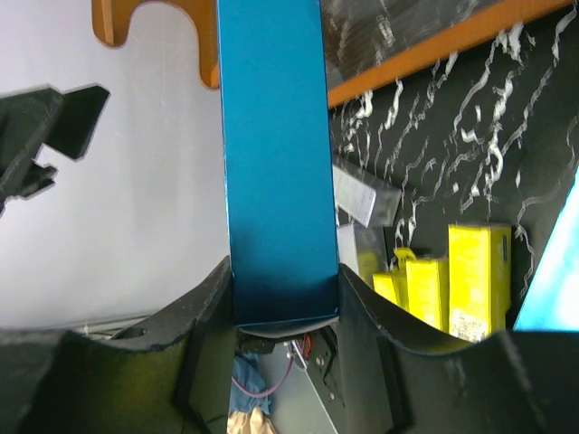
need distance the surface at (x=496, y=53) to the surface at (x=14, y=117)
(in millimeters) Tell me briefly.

Approximately 366 mm.

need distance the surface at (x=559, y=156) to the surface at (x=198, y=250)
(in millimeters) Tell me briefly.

Approximately 735 mm.

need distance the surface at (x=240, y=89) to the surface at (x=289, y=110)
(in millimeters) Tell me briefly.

Approximately 19 mm.

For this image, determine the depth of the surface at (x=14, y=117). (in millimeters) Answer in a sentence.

It's 234 mm away.

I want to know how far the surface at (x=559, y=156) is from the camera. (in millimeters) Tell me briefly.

Maybe 253 mm.

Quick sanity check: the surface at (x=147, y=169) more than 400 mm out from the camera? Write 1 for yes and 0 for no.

1

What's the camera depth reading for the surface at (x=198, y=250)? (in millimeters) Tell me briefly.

Estimated at 846 mm.

